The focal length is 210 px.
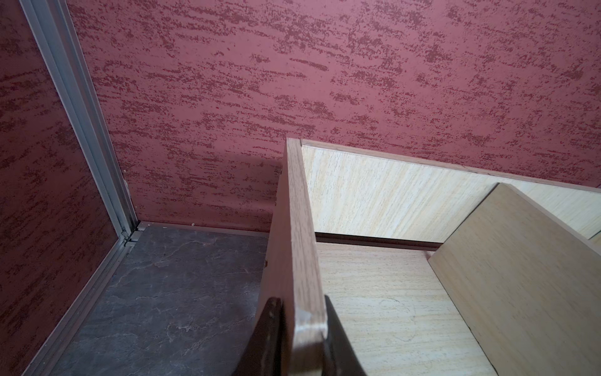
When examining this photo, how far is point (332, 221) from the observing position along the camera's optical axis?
0.199 metres

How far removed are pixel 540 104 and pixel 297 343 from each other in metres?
0.625

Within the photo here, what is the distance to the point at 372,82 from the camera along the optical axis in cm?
37.0

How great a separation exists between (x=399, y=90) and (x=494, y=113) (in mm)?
213

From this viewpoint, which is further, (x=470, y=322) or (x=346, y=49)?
(x=346, y=49)

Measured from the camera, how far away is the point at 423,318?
7.73 inches

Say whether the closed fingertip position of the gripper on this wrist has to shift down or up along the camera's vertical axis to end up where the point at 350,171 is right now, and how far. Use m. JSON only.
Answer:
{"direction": "up", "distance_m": 0.062}

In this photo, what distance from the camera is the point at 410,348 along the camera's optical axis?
0.174 metres

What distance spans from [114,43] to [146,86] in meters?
0.062

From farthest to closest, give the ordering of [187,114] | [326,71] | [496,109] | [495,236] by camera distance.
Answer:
[496,109]
[187,114]
[326,71]
[495,236]

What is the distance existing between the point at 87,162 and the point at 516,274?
615 millimetres

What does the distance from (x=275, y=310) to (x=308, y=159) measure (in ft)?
0.339

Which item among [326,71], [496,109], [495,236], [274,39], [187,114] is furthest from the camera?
[496,109]

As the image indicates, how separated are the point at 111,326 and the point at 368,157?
46.4 cm

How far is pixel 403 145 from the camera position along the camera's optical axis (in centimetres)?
44.9

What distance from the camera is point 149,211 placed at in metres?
0.514

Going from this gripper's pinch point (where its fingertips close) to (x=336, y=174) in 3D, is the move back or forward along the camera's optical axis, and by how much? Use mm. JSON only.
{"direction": "forward", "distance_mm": 76}

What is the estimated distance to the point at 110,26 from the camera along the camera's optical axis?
306 mm

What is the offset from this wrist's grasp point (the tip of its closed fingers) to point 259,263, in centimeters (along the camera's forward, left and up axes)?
(38.4, 8.8, -11.3)

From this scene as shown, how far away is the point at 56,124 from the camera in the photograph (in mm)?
324

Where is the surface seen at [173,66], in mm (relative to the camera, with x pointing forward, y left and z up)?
(340, 200, 182)

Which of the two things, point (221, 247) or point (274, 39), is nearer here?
point (274, 39)

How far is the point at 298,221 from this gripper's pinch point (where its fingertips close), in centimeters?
3.6

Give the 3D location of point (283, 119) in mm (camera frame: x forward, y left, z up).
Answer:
(400, 28, 120)

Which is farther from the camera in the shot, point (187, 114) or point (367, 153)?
point (187, 114)

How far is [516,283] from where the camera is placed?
17.0cm

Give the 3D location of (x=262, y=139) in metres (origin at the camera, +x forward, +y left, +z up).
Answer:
(0.422, 0.072, 0.088)
